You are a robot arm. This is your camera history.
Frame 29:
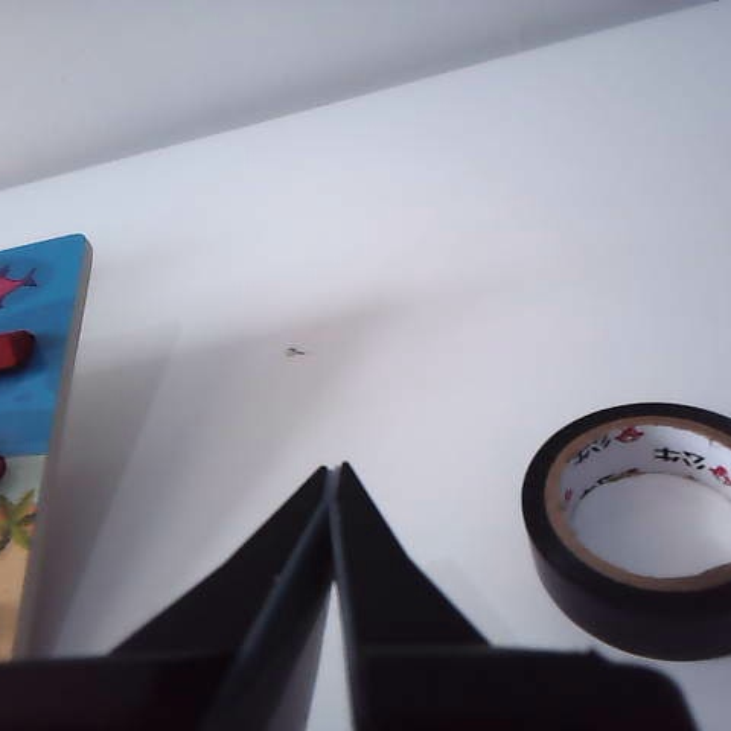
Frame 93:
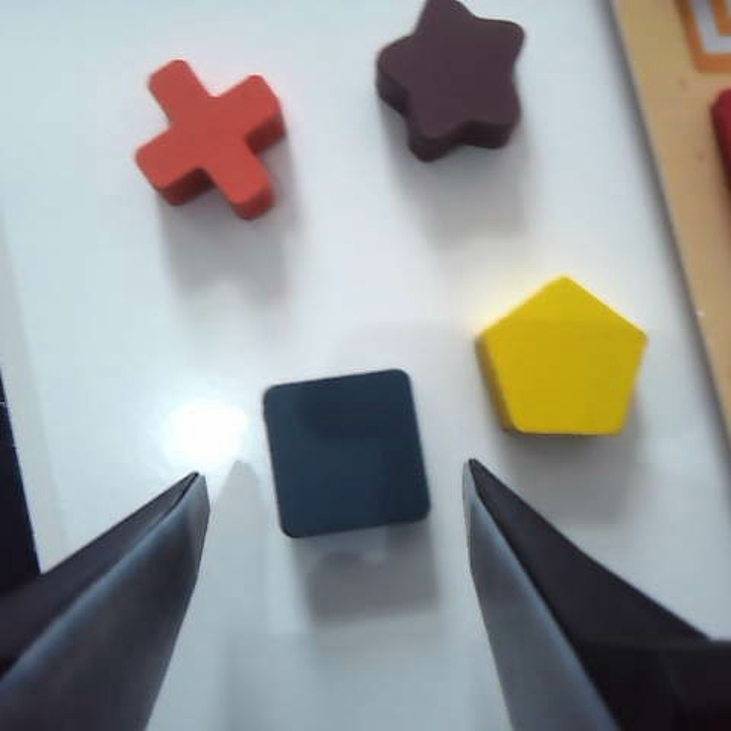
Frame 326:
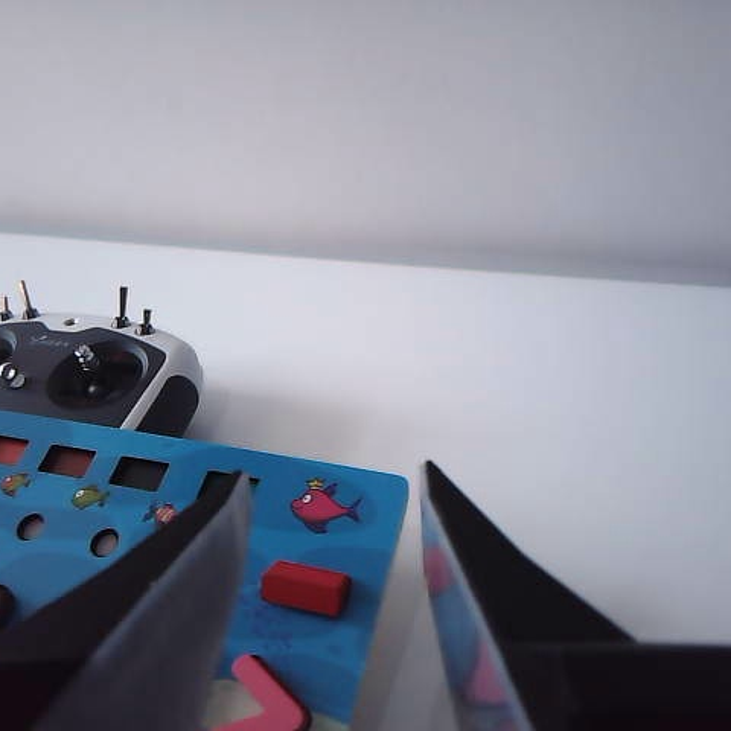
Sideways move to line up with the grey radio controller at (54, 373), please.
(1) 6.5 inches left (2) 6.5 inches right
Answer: 1
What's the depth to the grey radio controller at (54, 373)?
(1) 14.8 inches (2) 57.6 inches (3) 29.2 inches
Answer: 1
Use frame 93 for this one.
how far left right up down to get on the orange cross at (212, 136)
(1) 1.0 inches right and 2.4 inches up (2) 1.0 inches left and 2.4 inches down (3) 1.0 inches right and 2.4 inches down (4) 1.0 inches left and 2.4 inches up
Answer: 4
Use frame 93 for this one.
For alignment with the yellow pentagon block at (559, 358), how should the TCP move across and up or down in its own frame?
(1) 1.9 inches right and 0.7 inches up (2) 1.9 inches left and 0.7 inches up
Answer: 1
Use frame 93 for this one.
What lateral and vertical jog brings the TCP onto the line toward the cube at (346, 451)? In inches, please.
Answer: 0.1 inches right and 0.1 inches up
